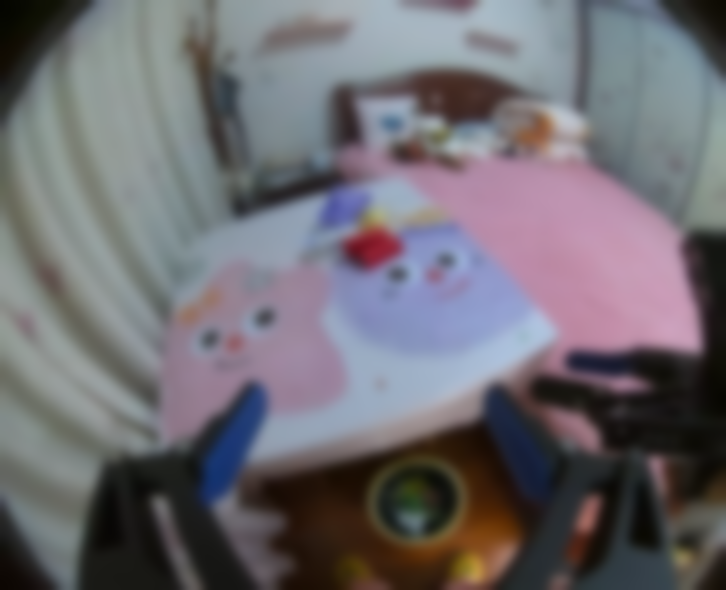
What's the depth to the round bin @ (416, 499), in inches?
25.0
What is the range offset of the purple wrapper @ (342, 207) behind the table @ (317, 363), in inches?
9.0
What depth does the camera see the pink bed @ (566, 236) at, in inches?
32.7
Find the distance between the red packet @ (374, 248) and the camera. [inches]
20.9
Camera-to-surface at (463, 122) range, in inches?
62.3
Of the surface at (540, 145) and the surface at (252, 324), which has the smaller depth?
surface at (252, 324)
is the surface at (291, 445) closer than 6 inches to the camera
no
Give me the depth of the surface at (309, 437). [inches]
13.0
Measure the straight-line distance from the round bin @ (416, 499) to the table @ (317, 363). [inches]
21.7
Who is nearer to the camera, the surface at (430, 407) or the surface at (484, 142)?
surface at (430, 407)
